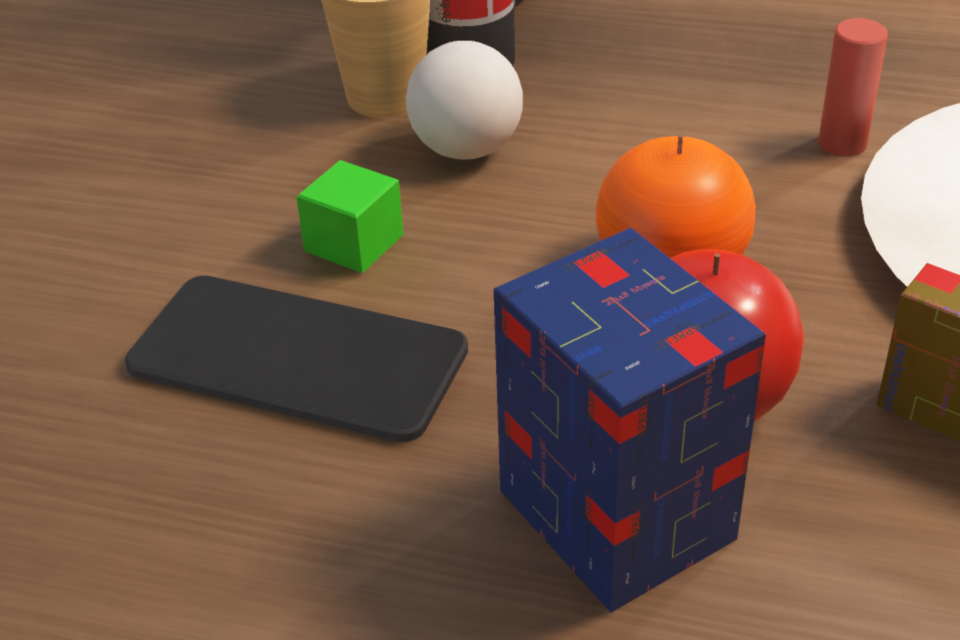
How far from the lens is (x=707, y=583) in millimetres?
551

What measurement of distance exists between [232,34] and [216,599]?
473 mm

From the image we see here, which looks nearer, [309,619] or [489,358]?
[309,619]

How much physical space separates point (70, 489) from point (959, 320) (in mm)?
391

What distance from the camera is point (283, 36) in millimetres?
905

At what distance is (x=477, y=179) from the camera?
30.41 inches

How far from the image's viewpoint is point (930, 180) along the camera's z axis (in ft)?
2.426

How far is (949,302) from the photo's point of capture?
57.5 centimetres

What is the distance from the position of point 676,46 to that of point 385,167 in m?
0.223

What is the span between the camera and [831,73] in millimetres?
753

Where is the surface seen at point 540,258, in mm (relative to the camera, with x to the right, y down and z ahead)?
(32, -32, 716)

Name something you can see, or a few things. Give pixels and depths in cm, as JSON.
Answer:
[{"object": "phone", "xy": [301, 357], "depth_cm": 65.0}, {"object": "block", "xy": [350, 215], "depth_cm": 68.7}]

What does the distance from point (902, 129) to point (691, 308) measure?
326 millimetres

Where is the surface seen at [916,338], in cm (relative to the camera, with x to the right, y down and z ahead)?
(18.9, 0.8, 58.8)

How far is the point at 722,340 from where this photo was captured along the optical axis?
19.26 inches

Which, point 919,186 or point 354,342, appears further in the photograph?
point 919,186

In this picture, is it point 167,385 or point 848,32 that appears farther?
point 848,32

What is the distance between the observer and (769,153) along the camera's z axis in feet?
2.568
